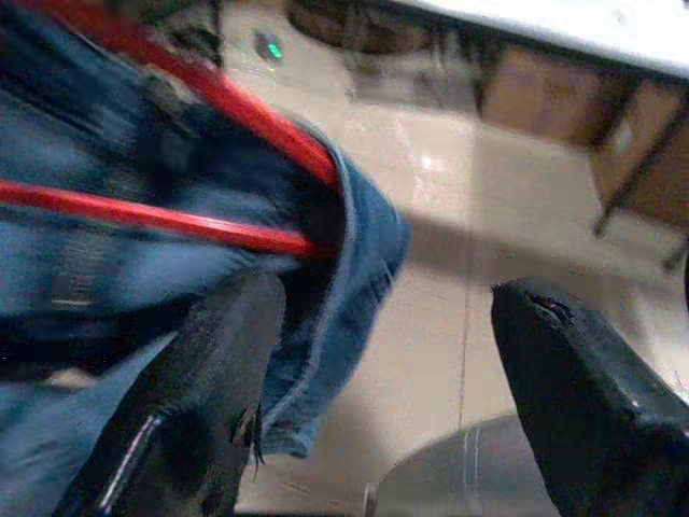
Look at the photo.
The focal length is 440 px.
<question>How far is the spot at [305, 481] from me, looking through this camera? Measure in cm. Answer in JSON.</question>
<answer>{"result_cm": 79.5}</answer>
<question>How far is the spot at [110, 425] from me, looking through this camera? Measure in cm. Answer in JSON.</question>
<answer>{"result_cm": 6.0}</answer>
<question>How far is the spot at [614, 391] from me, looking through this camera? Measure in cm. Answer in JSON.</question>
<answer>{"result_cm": 6.1}</answer>
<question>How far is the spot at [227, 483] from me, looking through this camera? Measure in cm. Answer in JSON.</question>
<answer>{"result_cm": 7.3}</answer>
